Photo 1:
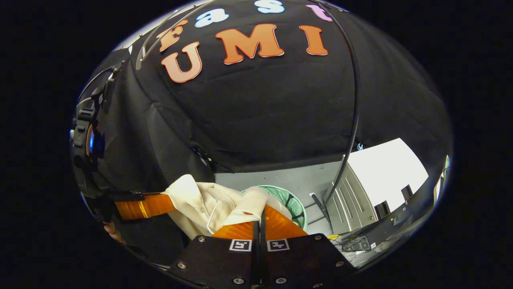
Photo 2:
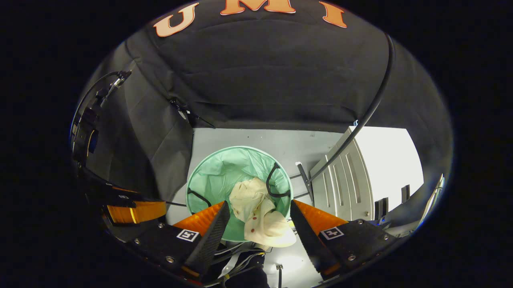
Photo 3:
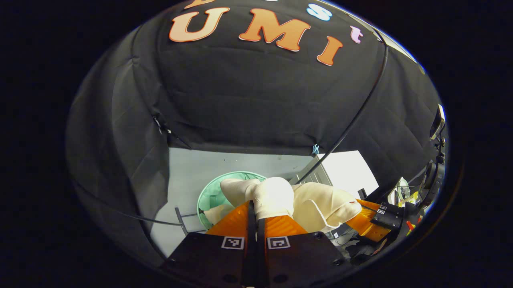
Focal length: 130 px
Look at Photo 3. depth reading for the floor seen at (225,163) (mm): 1233
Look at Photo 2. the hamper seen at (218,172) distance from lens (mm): 573
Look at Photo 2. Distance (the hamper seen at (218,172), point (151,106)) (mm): 773
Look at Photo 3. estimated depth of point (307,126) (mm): 1109
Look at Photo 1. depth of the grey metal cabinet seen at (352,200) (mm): 453
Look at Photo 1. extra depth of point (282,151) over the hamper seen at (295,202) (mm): 612
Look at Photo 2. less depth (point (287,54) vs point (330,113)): point (287,54)
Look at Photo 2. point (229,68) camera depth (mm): 615
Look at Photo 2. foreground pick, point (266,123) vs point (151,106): point (151,106)
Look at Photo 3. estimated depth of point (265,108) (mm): 903
